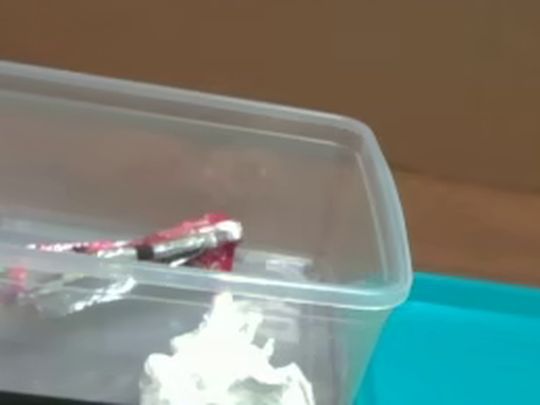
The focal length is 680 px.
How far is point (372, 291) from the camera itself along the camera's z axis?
0.25 metres

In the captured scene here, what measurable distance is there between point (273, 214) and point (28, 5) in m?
0.31

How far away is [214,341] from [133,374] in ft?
0.12

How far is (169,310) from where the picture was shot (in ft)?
0.83

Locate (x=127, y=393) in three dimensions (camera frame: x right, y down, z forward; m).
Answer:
(-0.057, 0.078, 0.275)

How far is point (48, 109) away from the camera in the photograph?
1.324 ft

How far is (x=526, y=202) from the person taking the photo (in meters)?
0.61

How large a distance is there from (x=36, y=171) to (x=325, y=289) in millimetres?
242

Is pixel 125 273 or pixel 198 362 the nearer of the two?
pixel 125 273

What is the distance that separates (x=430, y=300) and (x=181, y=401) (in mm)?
208

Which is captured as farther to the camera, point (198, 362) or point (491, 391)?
point (491, 391)

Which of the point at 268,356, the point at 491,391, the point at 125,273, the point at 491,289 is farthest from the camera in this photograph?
the point at 491,289

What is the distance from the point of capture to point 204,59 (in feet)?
1.95

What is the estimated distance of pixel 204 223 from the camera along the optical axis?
0.40m

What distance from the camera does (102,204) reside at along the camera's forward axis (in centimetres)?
43.0

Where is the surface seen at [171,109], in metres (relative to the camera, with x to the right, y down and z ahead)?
(-0.056, -0.053, 0.400)

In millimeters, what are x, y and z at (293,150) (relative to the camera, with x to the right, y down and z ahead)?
(15, -30, 405)

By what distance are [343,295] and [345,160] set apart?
0.16 metres

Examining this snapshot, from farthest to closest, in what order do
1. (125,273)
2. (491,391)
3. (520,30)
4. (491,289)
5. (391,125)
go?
(391,125)
(520,30)
(491,289)
(491,391)
(125,273)

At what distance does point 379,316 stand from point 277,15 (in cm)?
37.9

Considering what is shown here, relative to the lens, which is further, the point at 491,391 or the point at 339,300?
the point at 491,391

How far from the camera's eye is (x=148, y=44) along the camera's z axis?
1.941 ft

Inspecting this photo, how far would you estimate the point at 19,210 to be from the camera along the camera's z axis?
0.44 metres
